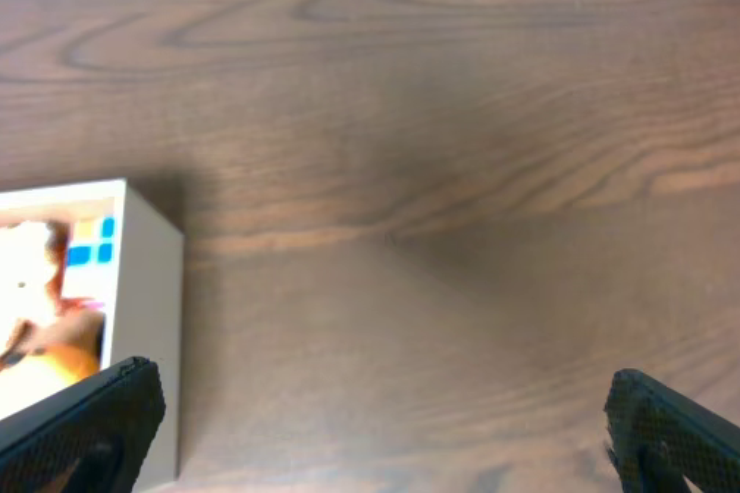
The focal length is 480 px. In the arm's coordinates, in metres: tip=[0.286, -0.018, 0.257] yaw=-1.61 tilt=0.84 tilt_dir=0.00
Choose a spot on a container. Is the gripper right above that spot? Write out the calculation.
Container: at (151, 301)
Going straight down, the gripper lands at: (395, 426)
Offset right in the image ≈ -0.165 m
Offset up in the image ≈ 0.076 m
Image right, in the arm's axes = (cos(yaw), sin(yaw)) = (cos(-1.61), sin(-1.61)) = (-0.039, -0.999)
Image up, in the arm's axes = (-sin(yaw), cos(yaw)) = (0.999, -0.039)
Move = offset right * image right + offset up * image up = -0.165 * (-0.039, -0.999) + 0.076 * (0.999, -0.039) = (0.082, 0.162) m
Goal = tip + move = (0.286, -0.018) + (0.082, 0.162) = (0.368, 0.144) m
Distance to move = sqrt(0.082^2 + 0.162^2) = 0.182 m
Lined up (within 0.02 m)? 0.182 >= 0.02, so no
